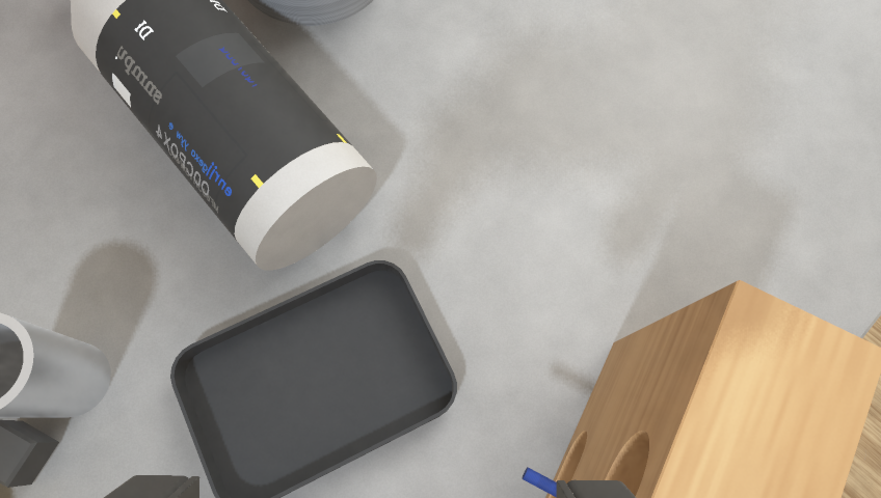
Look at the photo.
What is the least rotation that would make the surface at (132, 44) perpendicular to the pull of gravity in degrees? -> 26
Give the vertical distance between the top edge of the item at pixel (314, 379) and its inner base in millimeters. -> 14
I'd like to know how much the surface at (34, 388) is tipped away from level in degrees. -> 88
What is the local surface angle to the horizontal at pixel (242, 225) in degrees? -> 56
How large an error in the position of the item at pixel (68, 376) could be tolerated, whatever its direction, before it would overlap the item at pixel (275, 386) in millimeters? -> 33
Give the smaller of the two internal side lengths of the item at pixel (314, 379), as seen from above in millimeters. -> 75
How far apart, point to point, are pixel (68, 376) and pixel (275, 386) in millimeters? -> 85
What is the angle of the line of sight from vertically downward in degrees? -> 16
